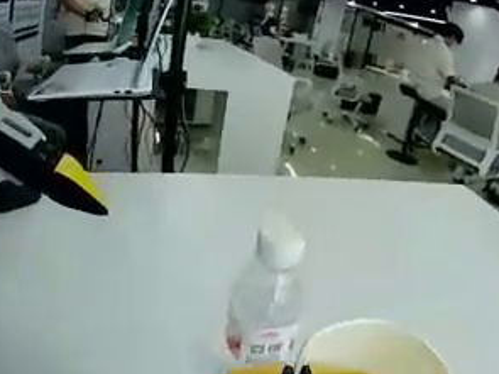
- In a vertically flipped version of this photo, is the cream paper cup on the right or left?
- right
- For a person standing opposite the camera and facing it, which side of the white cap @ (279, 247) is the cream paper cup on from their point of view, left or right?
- left
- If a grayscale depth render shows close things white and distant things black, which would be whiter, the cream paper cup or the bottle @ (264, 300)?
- the cream paper cup
